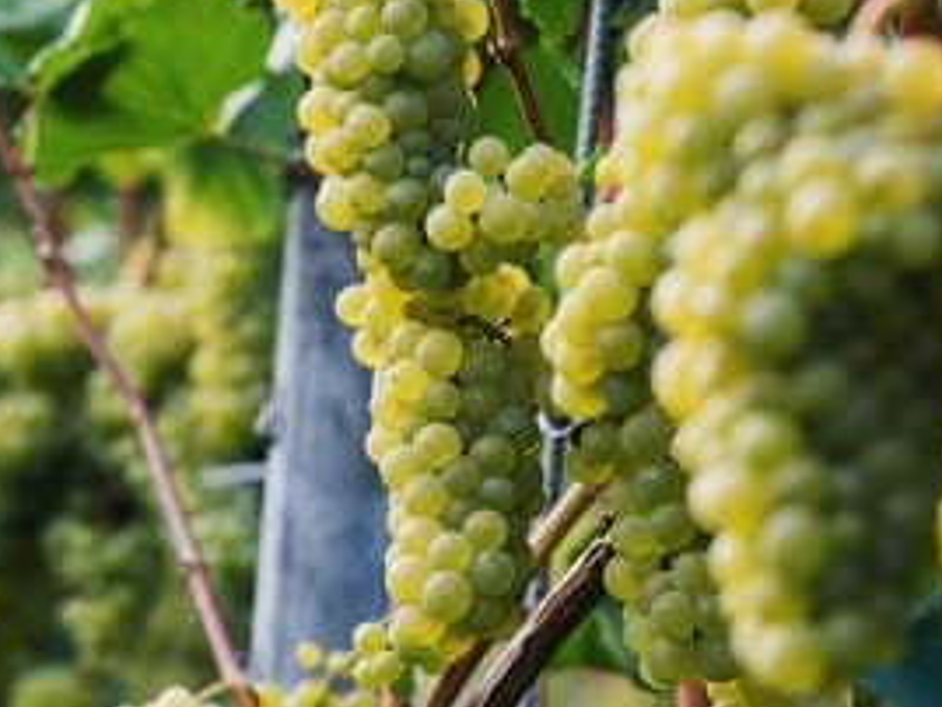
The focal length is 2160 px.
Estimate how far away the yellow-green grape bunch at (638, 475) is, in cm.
70.0
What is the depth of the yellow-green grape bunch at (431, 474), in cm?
78.4
